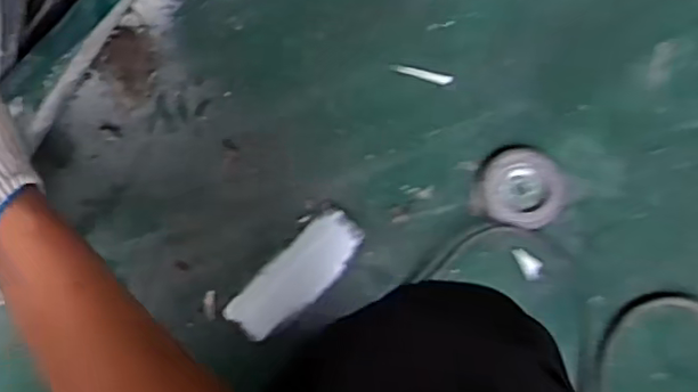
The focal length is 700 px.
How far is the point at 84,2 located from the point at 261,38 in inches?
8.48

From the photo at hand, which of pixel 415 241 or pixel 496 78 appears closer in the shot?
pixel 415 241

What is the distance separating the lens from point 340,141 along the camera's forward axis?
854 millimetres

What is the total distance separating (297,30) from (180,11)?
14.5 cm

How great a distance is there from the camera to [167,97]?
32.34 inches

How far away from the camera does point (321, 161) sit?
0.845 metres

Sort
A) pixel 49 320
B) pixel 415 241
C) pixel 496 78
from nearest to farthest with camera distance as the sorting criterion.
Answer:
pixel 49 320, pixel 415 241, pixel 496 78

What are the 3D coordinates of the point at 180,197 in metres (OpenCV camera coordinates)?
(-0.198, 0.002, 0.801)

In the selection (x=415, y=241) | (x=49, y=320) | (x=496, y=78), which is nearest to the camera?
(x=49, y=320)

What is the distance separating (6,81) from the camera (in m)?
0.679

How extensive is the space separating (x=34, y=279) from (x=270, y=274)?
417mm

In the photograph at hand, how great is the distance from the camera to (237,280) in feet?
2.627

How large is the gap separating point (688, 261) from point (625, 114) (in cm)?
18.6

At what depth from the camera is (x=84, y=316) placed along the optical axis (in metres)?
0.408

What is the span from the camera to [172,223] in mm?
792

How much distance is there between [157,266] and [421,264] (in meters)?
0.304

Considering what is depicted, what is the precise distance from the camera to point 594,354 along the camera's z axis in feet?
2.714

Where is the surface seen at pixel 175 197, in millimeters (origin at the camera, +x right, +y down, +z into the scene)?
(-204, 2, 797)

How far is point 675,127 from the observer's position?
0.901 metres

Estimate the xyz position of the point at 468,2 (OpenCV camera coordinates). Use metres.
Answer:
(0.142, -0.238, 0.912)

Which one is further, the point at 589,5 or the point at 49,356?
the point at 589,5

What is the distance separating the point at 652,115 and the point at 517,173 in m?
0.177

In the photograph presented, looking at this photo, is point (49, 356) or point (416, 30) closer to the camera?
point (49, 356)
